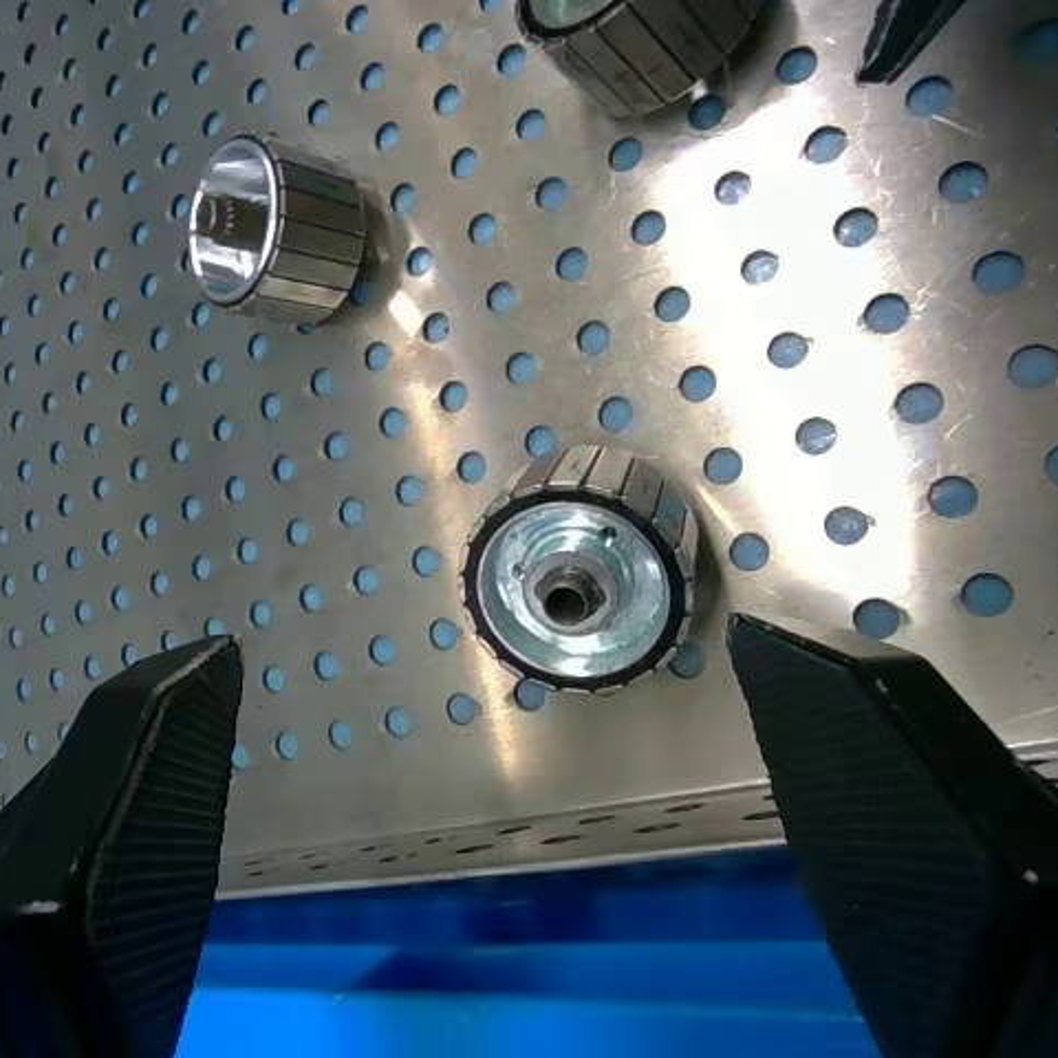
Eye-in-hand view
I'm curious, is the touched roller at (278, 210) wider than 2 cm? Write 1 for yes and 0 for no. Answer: 1
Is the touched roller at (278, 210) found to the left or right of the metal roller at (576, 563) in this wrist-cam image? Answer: Left.
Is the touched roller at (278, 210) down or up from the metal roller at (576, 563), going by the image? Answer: Up.
